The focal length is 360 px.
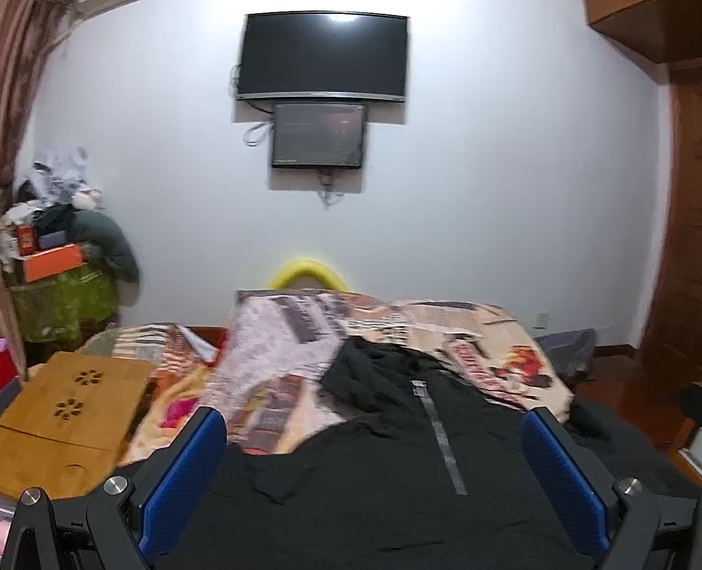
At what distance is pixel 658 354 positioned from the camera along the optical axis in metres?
1.526

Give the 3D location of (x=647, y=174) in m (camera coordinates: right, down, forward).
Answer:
(1.803, -0.735, 1.526)

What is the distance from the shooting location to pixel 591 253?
1658mm

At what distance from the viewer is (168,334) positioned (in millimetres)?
993

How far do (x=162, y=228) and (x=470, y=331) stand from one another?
1.429 metres

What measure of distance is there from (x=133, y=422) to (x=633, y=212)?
2485 mm

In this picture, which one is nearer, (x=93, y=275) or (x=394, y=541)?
(x=394, y=541)

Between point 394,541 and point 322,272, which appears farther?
point 322,272

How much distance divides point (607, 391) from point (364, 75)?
198.2 cm

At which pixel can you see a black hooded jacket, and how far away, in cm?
(372,514), 33.1 cm

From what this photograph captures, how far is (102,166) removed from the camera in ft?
4.530

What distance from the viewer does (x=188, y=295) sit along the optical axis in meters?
1.607

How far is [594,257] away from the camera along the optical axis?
1663mm

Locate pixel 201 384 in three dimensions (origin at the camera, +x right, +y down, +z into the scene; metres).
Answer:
(-0.310, 0.199, 0.659)

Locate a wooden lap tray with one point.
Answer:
(60,423)

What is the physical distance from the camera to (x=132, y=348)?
37.02 inches

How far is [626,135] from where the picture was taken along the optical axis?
1.460m

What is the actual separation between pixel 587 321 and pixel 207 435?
7.344 ft

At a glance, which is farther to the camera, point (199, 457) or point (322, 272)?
point (322, 272)
